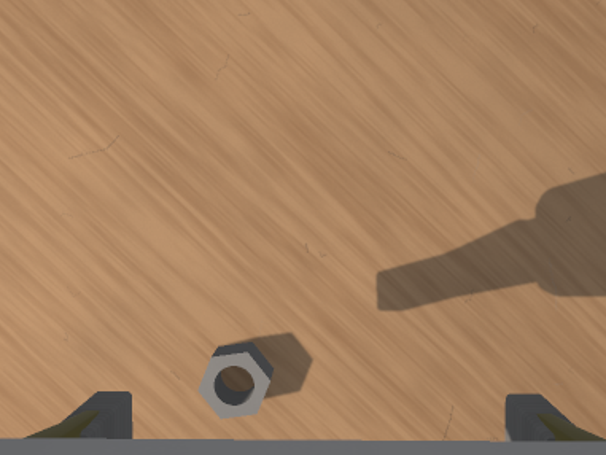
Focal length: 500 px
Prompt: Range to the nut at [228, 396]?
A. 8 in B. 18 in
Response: A.

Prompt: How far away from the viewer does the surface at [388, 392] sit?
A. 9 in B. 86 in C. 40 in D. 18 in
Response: A.

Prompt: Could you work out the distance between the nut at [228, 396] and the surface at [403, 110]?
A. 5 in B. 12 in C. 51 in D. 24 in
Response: A.

